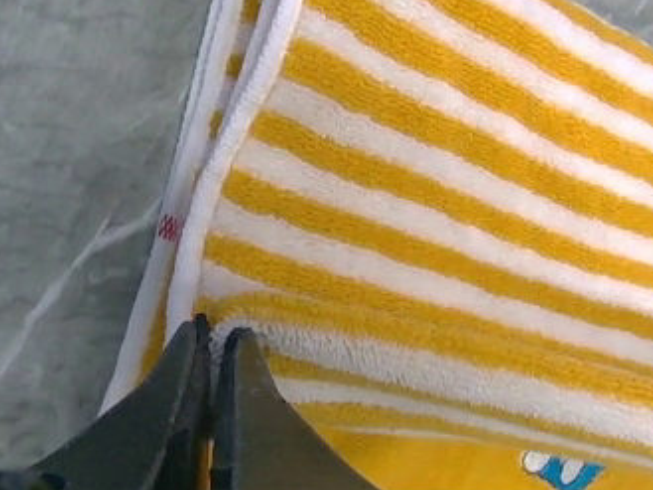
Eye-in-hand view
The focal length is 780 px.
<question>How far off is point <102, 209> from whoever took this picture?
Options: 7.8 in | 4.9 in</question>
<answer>7.8 in</answer>
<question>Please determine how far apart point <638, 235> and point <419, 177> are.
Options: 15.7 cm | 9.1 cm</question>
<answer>9.1 cm</answer>
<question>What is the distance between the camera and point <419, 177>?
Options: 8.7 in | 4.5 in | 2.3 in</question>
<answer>8.7 in</answer>
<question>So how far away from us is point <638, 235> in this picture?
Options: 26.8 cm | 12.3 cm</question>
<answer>26.8 cm</answer>
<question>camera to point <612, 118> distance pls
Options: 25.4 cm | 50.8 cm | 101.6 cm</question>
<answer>25.4 cm</answer>
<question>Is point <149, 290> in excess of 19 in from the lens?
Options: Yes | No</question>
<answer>No</answer>
